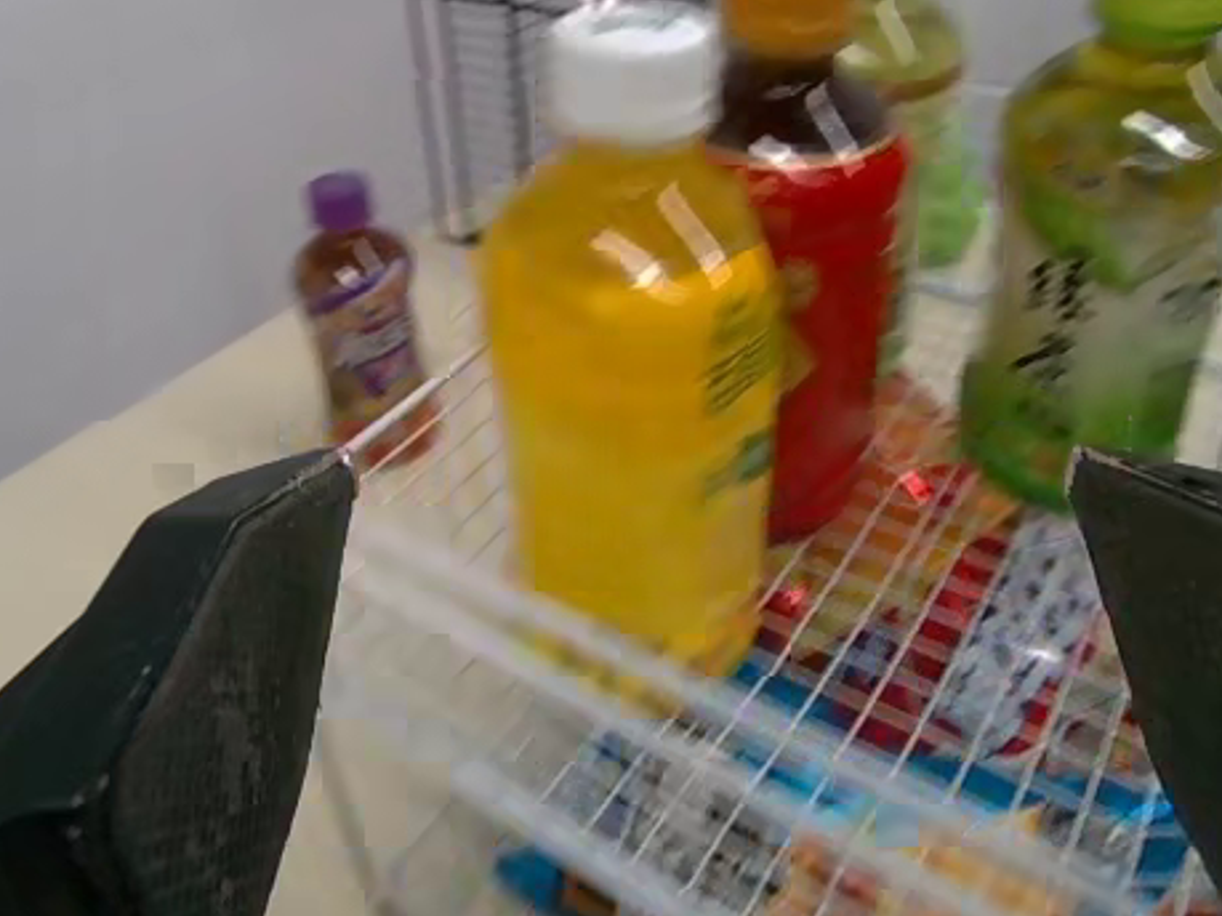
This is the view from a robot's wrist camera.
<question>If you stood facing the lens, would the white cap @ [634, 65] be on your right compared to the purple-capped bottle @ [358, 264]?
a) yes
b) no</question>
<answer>b)</answer>
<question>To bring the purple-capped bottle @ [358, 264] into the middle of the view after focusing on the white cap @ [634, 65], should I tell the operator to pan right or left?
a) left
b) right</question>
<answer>a)</answer>
